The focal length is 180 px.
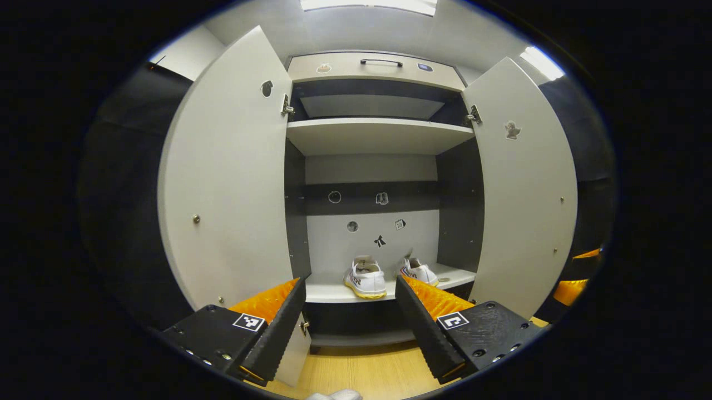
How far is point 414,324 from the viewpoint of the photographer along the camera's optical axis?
0.086 meters

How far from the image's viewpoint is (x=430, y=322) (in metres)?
0.068

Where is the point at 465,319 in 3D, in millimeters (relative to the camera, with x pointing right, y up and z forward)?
(57, -68, 58)

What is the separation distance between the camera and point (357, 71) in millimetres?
294

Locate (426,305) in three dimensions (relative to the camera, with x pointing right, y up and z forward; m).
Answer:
(0.047, -0.076, 0.089)

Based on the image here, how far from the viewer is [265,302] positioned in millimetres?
91

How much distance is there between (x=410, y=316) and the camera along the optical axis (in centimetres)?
9.6

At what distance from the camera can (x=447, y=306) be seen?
0.082 meters

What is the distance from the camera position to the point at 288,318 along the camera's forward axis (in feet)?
0.297

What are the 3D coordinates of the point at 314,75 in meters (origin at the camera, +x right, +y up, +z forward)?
(-0.088, 0.317, 0.288)

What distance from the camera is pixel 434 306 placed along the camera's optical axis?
0.085m

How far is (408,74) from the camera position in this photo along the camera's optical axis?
0.299m
